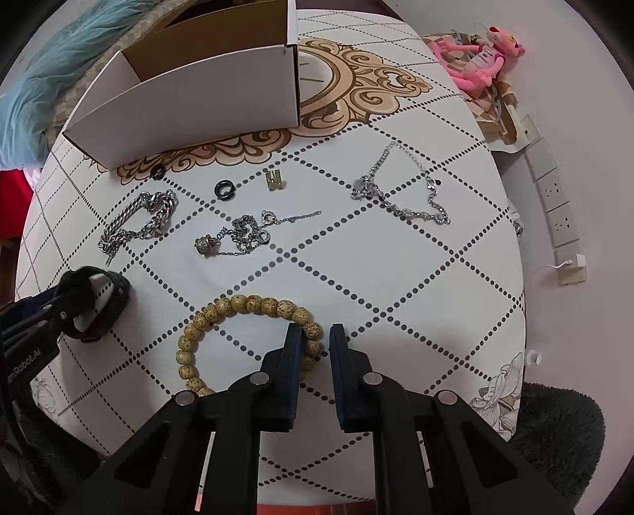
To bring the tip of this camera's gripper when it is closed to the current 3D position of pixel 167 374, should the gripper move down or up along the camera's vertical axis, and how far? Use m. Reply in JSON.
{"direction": "down", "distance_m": 0.030}

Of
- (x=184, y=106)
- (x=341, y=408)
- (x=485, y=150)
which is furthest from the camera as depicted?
(x=485, y=150)

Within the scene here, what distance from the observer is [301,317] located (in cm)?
12.7

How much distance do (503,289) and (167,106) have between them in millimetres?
256

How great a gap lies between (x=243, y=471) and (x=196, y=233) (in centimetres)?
13.4

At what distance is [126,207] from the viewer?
0.460ft

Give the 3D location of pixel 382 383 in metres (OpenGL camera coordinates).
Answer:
(0.022, -0.037, -0.072)

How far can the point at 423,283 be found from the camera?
135 mm

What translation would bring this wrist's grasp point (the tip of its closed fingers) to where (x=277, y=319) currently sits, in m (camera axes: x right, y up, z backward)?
(-0.021, 0.009, -0.001)

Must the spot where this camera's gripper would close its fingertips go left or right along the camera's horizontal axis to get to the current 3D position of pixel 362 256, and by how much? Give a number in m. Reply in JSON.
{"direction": "right", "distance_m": 0.026}

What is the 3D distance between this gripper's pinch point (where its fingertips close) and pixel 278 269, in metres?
0.043

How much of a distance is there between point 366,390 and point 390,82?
238 millimetres

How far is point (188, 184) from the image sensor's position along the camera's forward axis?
14.6 centimetres

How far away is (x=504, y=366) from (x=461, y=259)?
0.085 metres

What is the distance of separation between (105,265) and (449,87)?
1.158 feet

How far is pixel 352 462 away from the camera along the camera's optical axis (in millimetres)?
114

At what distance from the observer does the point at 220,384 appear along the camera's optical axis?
0.123m

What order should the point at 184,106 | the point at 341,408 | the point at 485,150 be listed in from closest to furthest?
the point at 341,408 < the point at 184,106 < the point at 485,150

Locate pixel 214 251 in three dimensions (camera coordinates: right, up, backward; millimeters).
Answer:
(-60, 10, -137)

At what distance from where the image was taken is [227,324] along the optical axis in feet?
0.424

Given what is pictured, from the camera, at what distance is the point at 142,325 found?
0.419 ft

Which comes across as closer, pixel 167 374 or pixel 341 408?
pixel 341 408

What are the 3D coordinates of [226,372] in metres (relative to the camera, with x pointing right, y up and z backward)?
(-0.050, -0.059, -0.124)

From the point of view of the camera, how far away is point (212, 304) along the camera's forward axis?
0.130 m

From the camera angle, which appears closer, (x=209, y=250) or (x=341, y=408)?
(x=341, y=408)

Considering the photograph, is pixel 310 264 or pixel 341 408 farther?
pixel 310 264

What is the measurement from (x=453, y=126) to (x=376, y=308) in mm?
169
